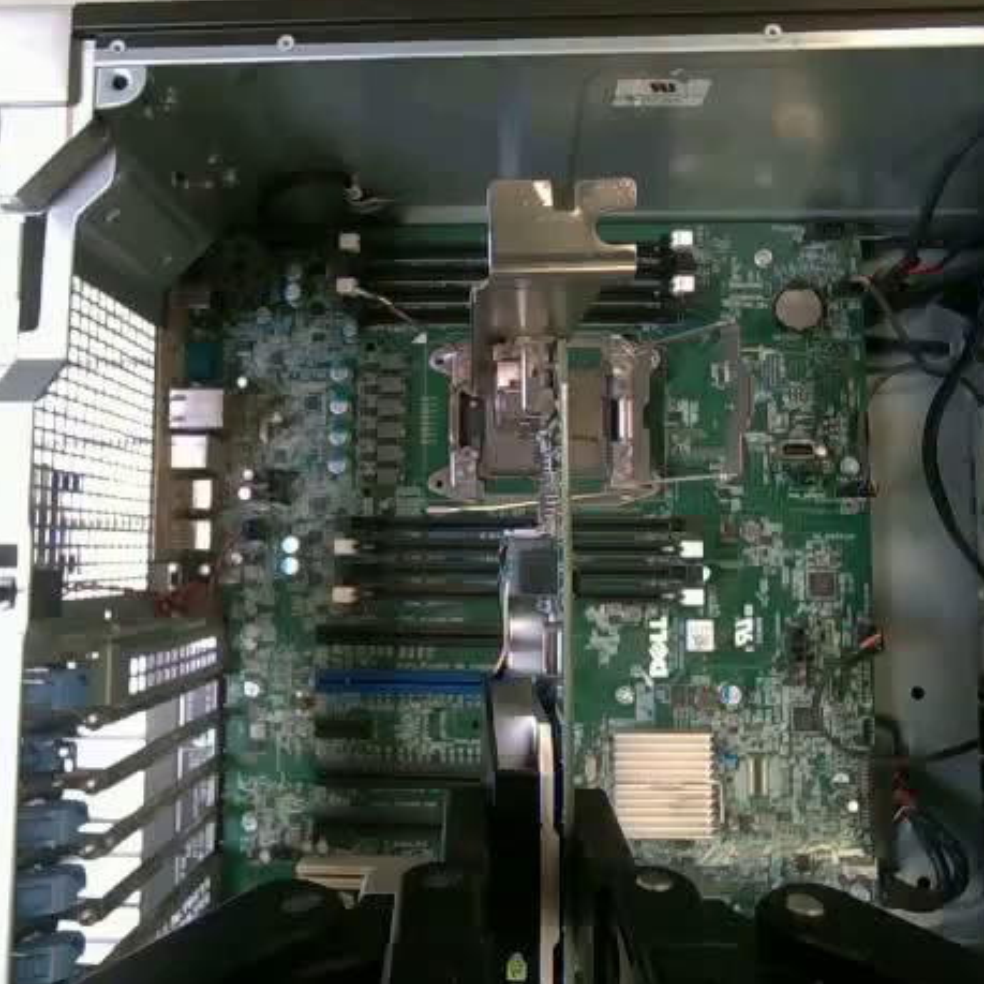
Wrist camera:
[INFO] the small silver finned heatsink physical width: 4cm.
